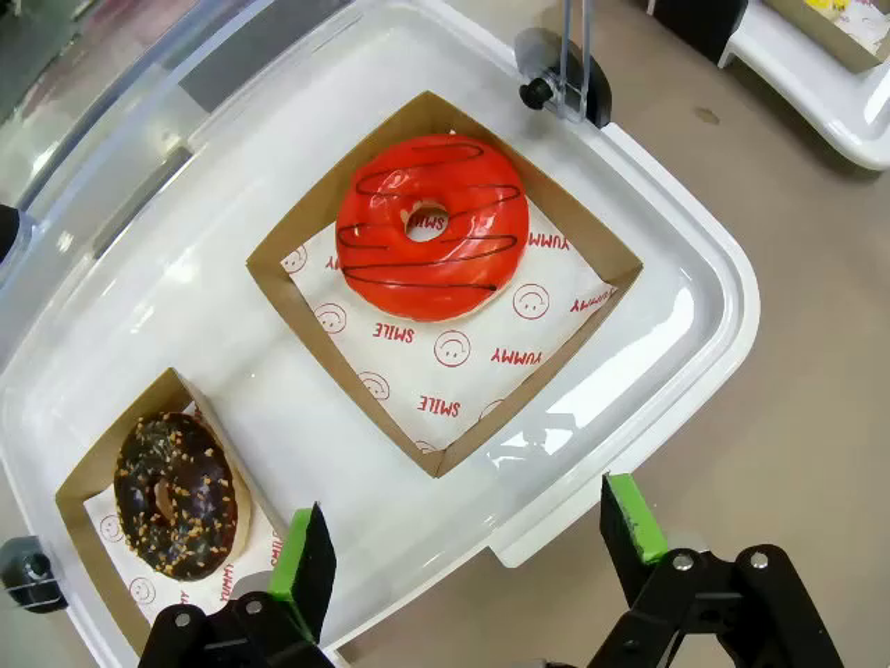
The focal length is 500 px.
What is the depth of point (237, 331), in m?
0.26
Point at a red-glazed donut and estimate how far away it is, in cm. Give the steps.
Pixel: (437, 279)
Endpoints: (337, 228), (527, 228)
Size in the image = 527 − 337 = 190 px
Actual size ≈ 8.9 cm
Distance from the camera = focal length × actual size ÷ size in the image = 500 × 8.9 ÷ 190 = 23.4 cm
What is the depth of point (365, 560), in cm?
23.5
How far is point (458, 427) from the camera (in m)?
0.24
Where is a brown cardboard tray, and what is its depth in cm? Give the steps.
Pixel: (427, 114)
Endpoints: (336, 379), (542, 172)
Size in the image = √((542 − 336)² + (379 − 172)²) = 292 px
Actual size ≈ 13.8 cm
Distance from the camera = focal length × actual size ÷ size in the image = 500 × 13.8 ÷ 292 = 23.6 cm
